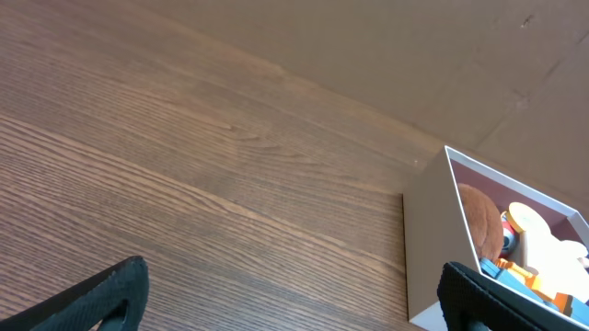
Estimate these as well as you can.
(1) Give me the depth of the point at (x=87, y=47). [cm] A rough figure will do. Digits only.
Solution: 41
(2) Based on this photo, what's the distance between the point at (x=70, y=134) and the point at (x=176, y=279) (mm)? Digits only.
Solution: 185
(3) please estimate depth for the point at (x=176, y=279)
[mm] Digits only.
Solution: 229
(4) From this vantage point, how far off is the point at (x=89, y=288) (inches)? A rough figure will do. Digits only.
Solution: 3
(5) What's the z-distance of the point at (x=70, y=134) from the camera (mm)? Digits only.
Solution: 290
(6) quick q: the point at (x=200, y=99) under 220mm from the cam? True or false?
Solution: False.
